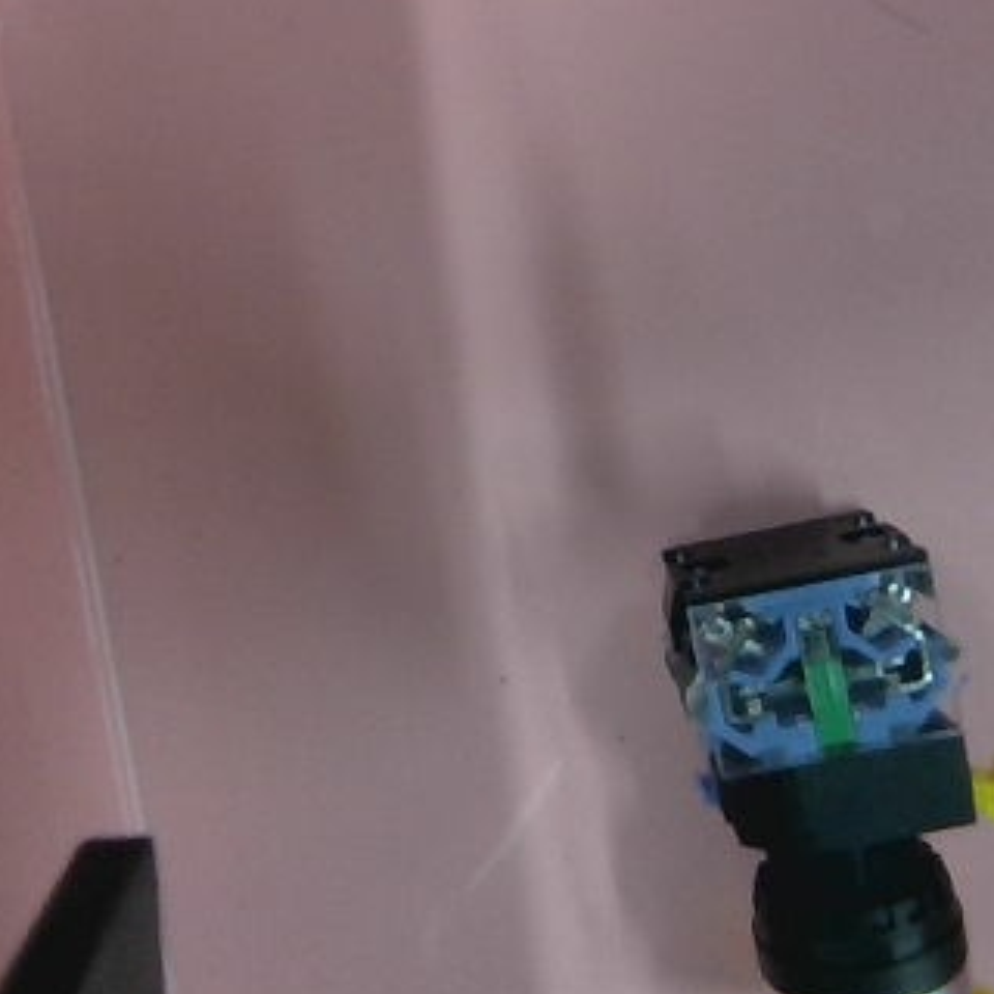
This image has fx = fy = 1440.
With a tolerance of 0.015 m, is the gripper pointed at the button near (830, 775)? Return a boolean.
false

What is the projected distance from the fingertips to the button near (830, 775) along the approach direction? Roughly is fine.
around 3 cm

